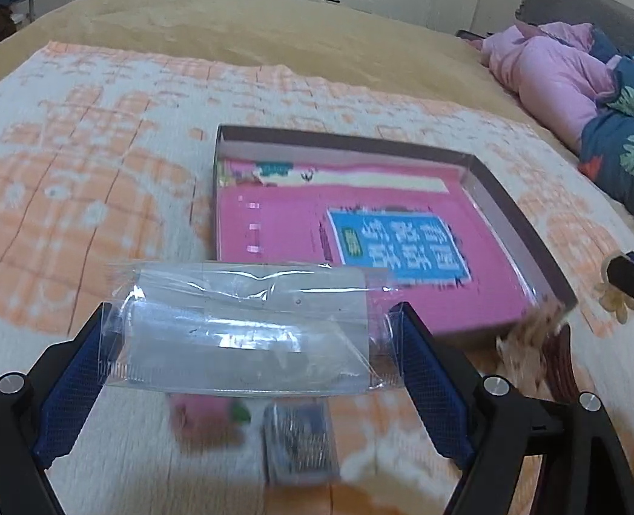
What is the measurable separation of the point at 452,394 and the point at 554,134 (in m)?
0.95

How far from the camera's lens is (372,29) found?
1103 millimetres

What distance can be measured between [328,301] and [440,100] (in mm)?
684

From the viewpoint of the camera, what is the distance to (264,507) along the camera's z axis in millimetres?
154

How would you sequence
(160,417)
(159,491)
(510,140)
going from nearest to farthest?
(159,491) → (160,417) → (510,140)

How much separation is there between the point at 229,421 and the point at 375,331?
9.7 cm

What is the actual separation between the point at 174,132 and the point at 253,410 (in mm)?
295

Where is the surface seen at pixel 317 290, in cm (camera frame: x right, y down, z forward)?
(0.0, 0.9, 10.5)

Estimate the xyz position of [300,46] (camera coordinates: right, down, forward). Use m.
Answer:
(-0.023, -0.452, 0.713)

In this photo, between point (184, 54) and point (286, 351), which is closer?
point (286, 351)

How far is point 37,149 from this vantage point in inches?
11.06

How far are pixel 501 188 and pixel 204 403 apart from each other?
363mm

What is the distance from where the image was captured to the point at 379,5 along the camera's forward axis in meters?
2.22

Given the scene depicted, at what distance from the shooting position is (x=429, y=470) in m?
0.19

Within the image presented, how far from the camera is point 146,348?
92mm

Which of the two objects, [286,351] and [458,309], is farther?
[458,309]

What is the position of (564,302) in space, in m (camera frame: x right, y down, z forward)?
(0.227, 0.047, 0.285)

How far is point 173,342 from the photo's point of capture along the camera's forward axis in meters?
0.09

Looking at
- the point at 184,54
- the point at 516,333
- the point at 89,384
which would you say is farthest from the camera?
the point at 184,54

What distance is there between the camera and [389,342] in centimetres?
10.7

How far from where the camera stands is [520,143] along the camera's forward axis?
2.006 ft

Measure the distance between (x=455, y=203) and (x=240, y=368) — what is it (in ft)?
1.17

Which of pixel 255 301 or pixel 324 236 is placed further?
pixel 324 236
